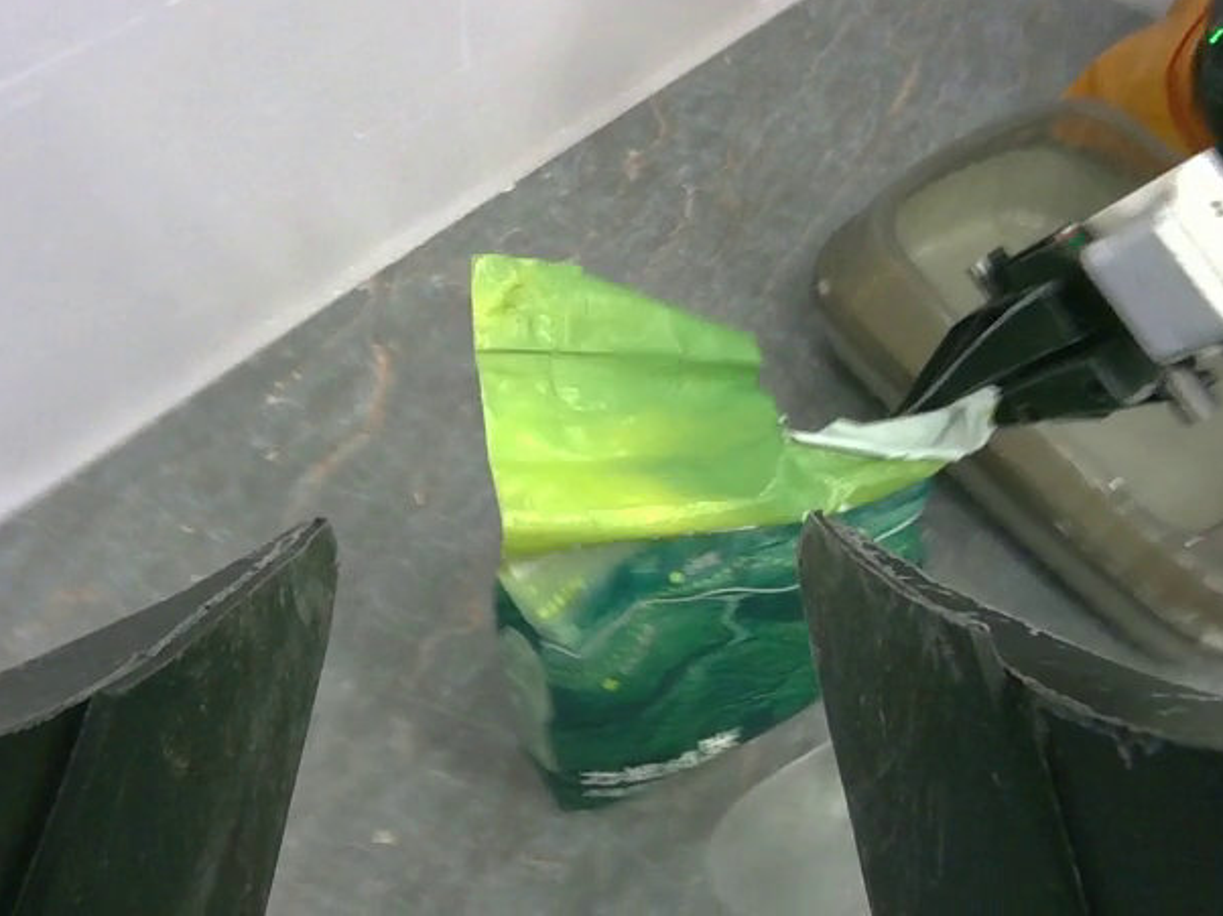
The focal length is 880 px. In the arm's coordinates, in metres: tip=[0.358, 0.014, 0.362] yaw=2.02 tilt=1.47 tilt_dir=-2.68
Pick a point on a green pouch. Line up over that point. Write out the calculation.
Green pouch: at (657, 478)
Where the gripper would land: (647, 855)
Offset right in the image ≈ 0.015 m
Offset up in the image ≈ 0.098 m
Image right, in the arm's axes = (cos(yaw), sin(yaw)) = (cos(2.02), sin(2.02)) = (-0.434, 0.901)
Image up, in the arm's axes = (-sin(yaw), cos(yaw)) = (-0.901, -0.434)
Move = offset right × image right + offset up × image up = 0.015 × (-0.434, 0.901) + 0.098 × (-0.901, -0.434) = (-0.095, -0.029) m
New position = tip + move = (0.358, 0.014) + (-0.095, -0.029) = (0.263, -0.015) m
Length of the move = √((-0.095)² + (-0.029)²) = 0.099 m
Already lined up (within 0.02 m)? 0.099 ≥ 0.02, so no
